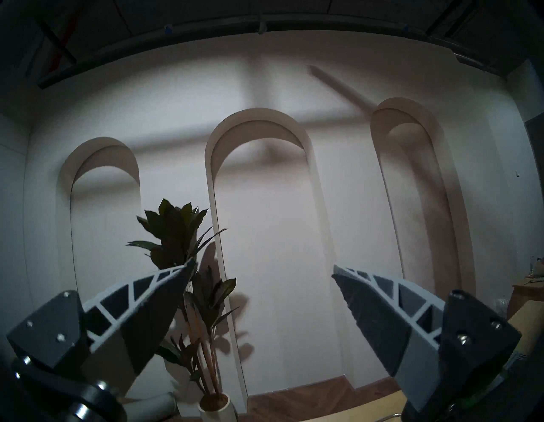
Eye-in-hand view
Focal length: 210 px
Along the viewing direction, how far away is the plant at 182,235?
~1.14 m
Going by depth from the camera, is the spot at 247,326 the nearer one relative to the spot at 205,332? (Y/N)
N
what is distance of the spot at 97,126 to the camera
~1.45 m
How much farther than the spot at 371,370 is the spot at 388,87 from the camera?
~0.33 m
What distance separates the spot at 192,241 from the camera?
~1.32 m
